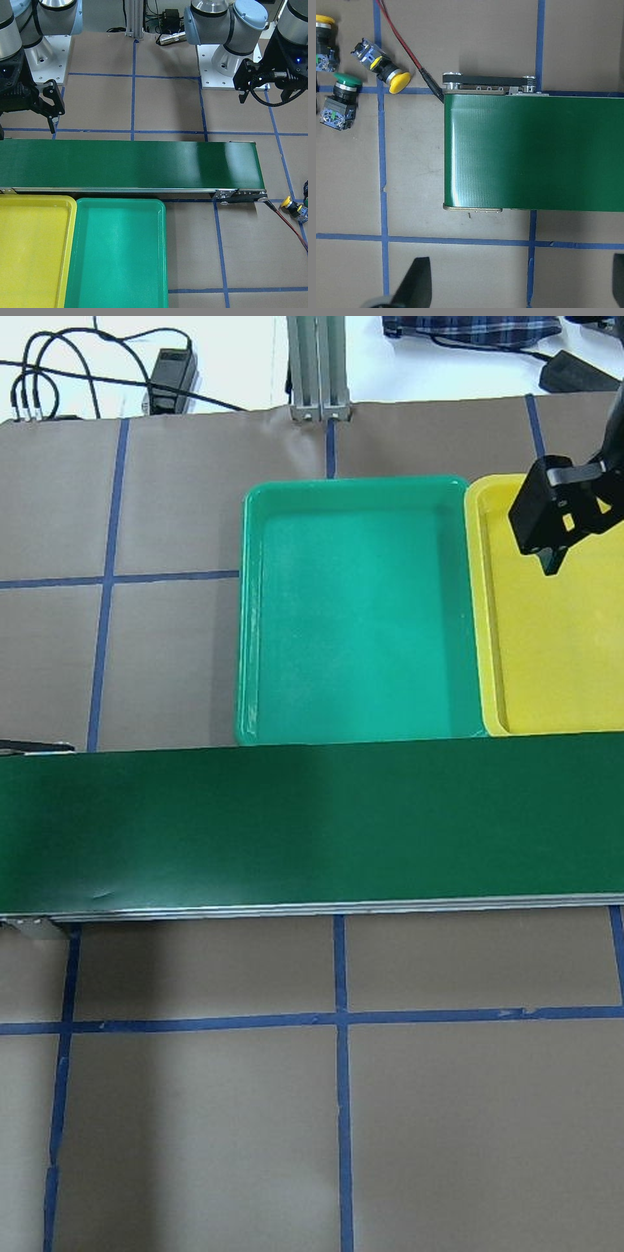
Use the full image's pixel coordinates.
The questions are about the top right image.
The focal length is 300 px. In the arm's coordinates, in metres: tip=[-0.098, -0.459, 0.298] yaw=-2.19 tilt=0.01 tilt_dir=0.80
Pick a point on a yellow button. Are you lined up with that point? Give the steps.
Yellow button: pixel (385, 68)
Spot straight below the gripper: (509, 179)
Offset right in the picture: about -0.169 m
Offset up in the picture: about 0.154 m
Picture right, in the arm's axes = (cos(yaw), sin(yaw)) = (cos(-2.19), sin(-2.19)) = (-0.580, -0.814)
Picture up, in the arm's axes = (-sin(yaw), cos(yaw)) = (0.814, -0.580)
Move = offset right * picture right + offset up * picture up = -0.169 * (-0.580, -0.814) + 0.154 * (0.814, -0.580) = (0.223, 0.048) m
New position = tip + move = (-0.098, -0.459) + (0.223, 0.048) = (0.125, -0.411) m
Distance to move = sqrt(0.223^2 + 0.048^2) = 0.228 m
Lined up (within 0.02 m)? 0.228 >= 0.02, so no
